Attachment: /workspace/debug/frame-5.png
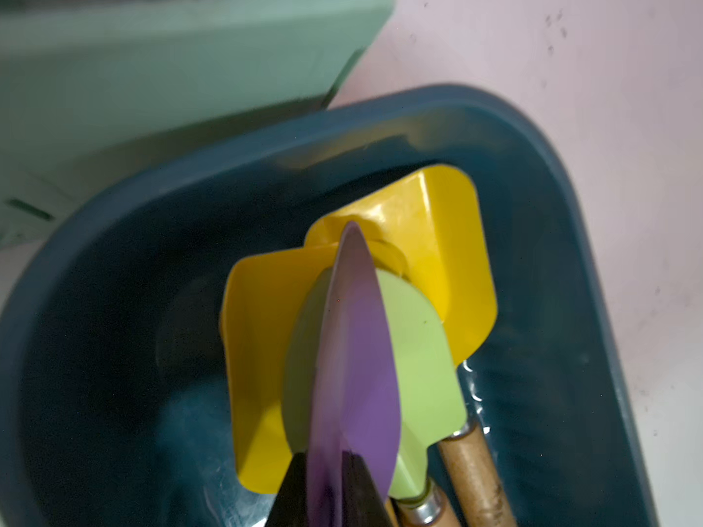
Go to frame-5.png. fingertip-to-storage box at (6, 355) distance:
3.1 in
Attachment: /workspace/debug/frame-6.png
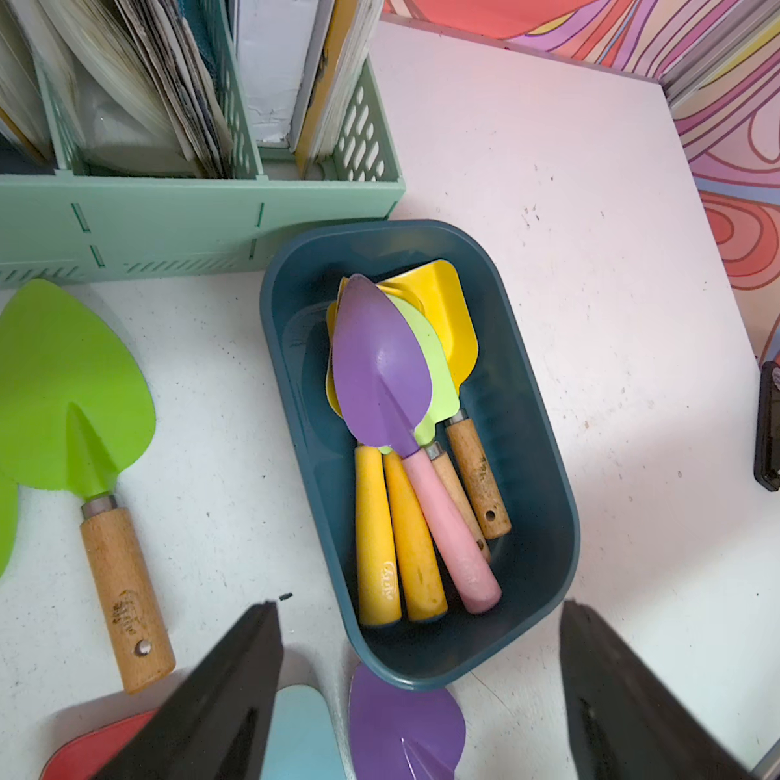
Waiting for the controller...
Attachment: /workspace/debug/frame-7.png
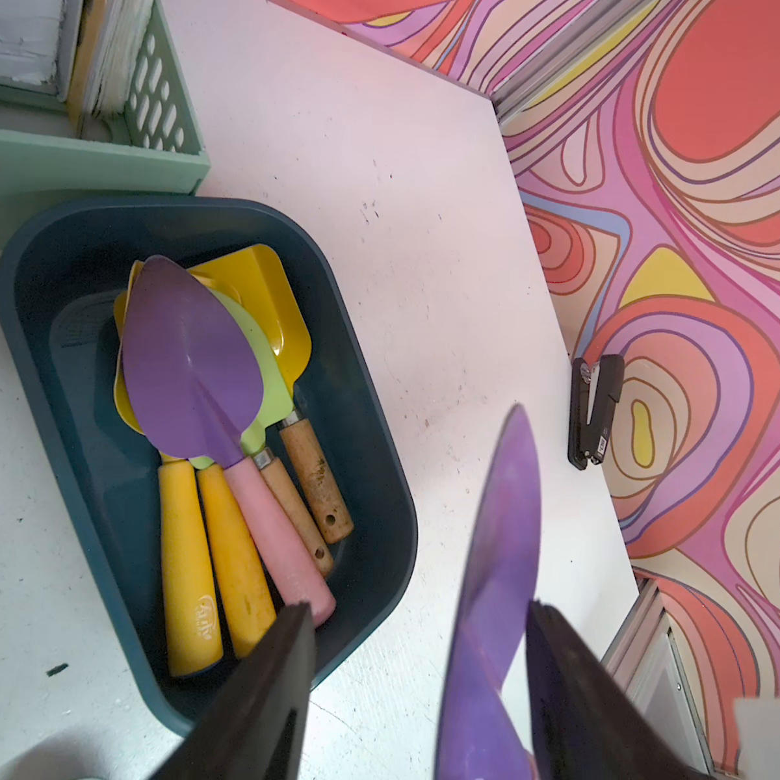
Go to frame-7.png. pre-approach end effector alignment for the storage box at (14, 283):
Left: 6.3 in; up: 1.7 in
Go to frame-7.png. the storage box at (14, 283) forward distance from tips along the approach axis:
4.4 in
